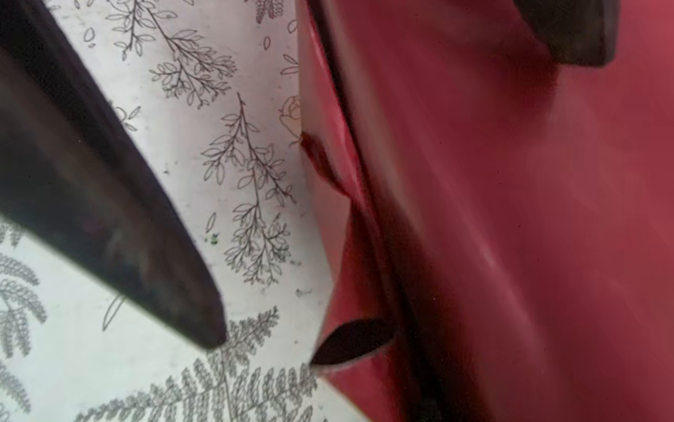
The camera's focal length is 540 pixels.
Query: Which one is closer up, the surface at (0, 82) or the surface at (642, 49)?
1) the surface at (642, 49)
2) the surface at (0, 82)
Result: 2
Query: Estimate how far from the lens the surface at (507, 175) is.
1) 4.3 cm
2) 8.5 cm
Result: 2
Query: Which is the closer of the two, the surface at (229, 127) or the surface at (102, 175)?
1) the surface at (102, 175)
2) the surface at (229, 127)
Result: 1
Query: Which is the more faraway one, the surface at (268, 138) or the surface at (612, 129)?
1) the surface at (268, 138)
2) the surface at (612, 129)
Result: 1
Query: Measure the surface at (612, 129) to the surface at (642, 49), straight line.
1) 0.4 cm
2) 0.8 cm
3) 2.6 cm
4) 1.5 cm
Result: 3
